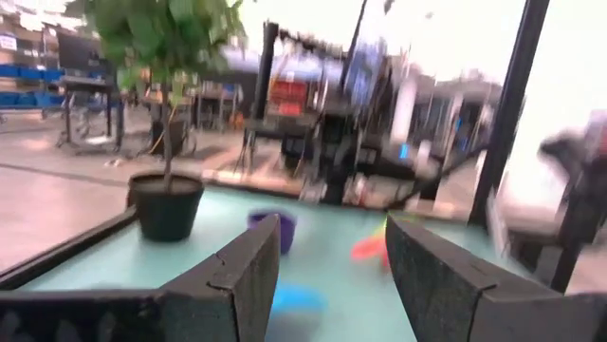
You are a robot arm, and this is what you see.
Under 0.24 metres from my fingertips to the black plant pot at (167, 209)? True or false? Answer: false
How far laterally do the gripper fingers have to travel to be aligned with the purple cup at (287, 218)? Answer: It comes to 4.4 centimetres to the left.
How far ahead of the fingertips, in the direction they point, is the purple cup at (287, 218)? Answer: Approx. 39.2 centimetres.
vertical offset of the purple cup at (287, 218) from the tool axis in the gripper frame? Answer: It's 20.5 centimetres down in the gripper's frame.
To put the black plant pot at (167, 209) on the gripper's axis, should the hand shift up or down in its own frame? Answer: Move the gripper down.
